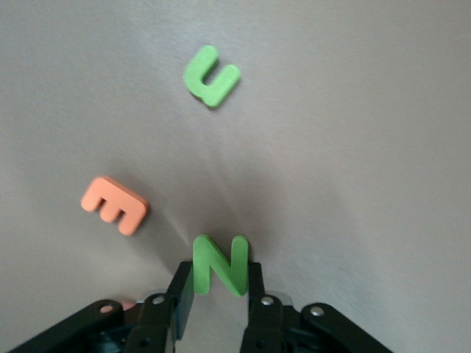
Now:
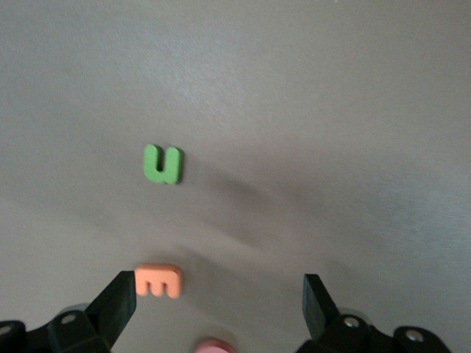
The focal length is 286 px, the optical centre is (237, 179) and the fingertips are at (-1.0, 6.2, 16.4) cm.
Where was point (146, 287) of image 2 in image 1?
[97, 204]
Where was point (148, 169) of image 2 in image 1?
[191, 72]
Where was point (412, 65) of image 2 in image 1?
out of view
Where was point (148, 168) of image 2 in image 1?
[192, 71]
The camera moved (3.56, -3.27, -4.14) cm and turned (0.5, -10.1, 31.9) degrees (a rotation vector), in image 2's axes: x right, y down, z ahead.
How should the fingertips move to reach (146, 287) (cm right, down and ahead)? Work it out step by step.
In image 1: (97, 204)
Lens distortion: small
Without the rotation = (97, 204) rotated by (-0.5, 10.1, -31.9) degrees = (185, 258)
Parallax in x = 185 − 146 = 39 px
Pixels from centre = 185 − 237 = -52 px
Depth = (focal length × move right − pixels from centre × move ahead) ÷ parallax = (286 × 3.56 − (-52) × (-4.14)) ÷ 39 = (1018.16 − 215.28) ÷ 39 = 802.88 ÷ 39 = 20.6 cm
Right of the camera ≈ -6.7 cm
Down from the camera ≈ 7.9 cm
From the fingertips = (right, down, depth) − fingertips = (-6.7, 7.9, 20.6) − (-1.0, 6.2, 16.4) = (-5.7, 1.7, 4.2) cm
Between the fingers? no
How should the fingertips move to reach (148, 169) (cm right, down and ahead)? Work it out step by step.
In image 1: (191, 72)
Lens distortion: small
Without the rotation = (191, 72) rotated by (-0.5, 10.1, -31.9) degrees = (192, 103)
Parallax in y = 103 − 169 = -66 px
Pixels from centre = 103 − 179 = -76 px
Depth = (focal length × move down − pixels from centre × move ahead) ÷ parallax = (286 × (-3.27) − (-76) × (-4.14)) ÷ (-66) = (-935.22 − 314.64) ÷ (-66) = -1249.86 ÷ (-66) = 18.9 cm
Right of the camera = (x − centre x) × depth ÷ focal length = (148 − 237) × 18.9 ÷ 286 = -5.9 cm
Down from the camera = (y − centre y) × depth ÷ focal length = (169 − 179) × 18.9 ÷ 286 = -0.7 cm
From the fingertips = (right, down, depth) − fingertips = (-5.9, -0.7, 18.9) − (-1.0, 6.2, 16.4) = (-4.9, -6.9, 2.5) cm
Between the fingers? no
